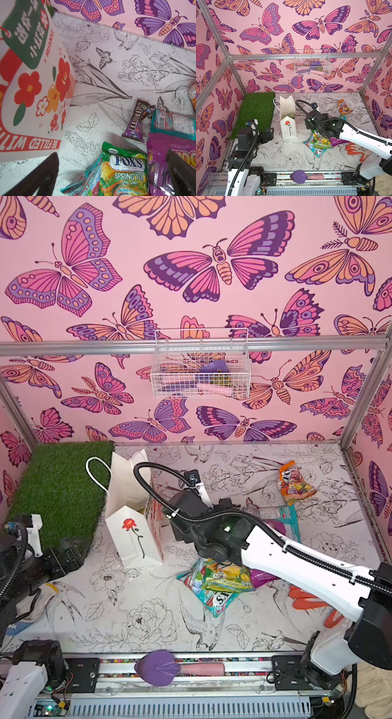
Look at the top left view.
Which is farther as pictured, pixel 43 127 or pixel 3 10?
pixel 43 127

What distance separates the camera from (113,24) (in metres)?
0.49

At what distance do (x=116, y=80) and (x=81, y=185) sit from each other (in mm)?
289

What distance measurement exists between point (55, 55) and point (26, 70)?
78 mm

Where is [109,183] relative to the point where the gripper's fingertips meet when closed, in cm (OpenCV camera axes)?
(1.3, 12.5, 14.8)

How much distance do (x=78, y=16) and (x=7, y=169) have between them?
565mm

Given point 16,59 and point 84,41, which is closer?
point 16,59

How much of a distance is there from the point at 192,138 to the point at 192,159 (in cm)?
9.1

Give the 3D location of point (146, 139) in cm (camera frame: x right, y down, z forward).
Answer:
(14.3, 11.4, 31.2)

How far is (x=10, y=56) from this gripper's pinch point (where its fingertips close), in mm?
133

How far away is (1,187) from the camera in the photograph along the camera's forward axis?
0.28 meters

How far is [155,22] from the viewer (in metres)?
0.42

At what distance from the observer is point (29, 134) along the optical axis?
0.584 ft

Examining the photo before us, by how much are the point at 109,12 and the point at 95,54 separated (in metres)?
0.19

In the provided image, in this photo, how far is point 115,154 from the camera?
0.28m

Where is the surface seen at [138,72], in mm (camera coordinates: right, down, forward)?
(150, -90, 393)

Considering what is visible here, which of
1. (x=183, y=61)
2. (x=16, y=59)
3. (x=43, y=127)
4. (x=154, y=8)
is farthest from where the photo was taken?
(x=183, y=61)

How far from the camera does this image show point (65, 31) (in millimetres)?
460

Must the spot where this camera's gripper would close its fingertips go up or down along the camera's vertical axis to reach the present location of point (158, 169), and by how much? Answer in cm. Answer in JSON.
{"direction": "down", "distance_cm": 10.6}

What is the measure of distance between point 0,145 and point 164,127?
1.098ft

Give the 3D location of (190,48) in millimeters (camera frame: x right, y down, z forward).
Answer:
(431, -216, 458)

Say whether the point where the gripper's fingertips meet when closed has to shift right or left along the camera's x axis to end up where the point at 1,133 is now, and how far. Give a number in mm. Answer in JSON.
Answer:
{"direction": "left", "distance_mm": 113}

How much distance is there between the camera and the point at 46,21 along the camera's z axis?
0.17 metres

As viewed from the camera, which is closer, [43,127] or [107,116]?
[43,127]

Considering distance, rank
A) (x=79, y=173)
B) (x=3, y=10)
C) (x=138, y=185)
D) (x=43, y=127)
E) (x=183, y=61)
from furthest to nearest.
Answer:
(x=183, y=61) → (x=79, y=173) → (x=138, y=185) → (x=43, y=127) → (x=3, y=10)

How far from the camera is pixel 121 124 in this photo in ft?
1.07

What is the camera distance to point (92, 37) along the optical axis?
1.478ft
